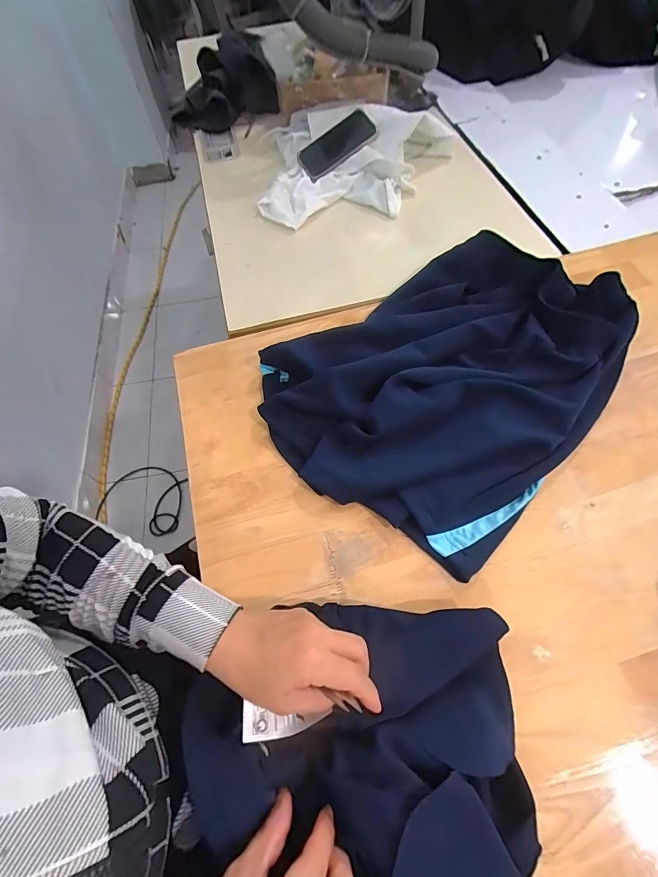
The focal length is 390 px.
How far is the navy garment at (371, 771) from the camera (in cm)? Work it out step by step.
Edge pixels: (181, 740), (514, 740)
Actual span ≈ 23.8 cm
Span in pixels = 514 − 181 = 333 px
Distance from the camera = focal length × actual span ÷ span in pixels = 390 × 23.8 ÷ 333 = 27.9 cm
